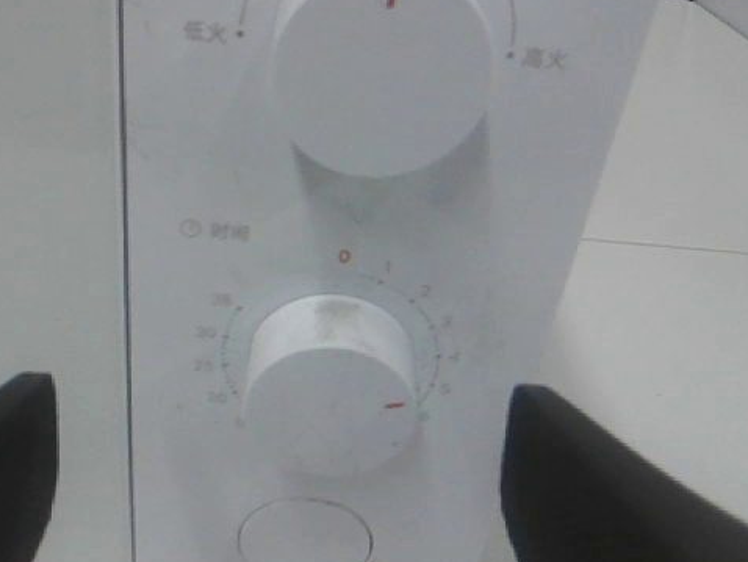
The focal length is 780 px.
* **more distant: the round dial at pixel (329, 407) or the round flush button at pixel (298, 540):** round flush button
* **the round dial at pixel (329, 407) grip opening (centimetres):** 3
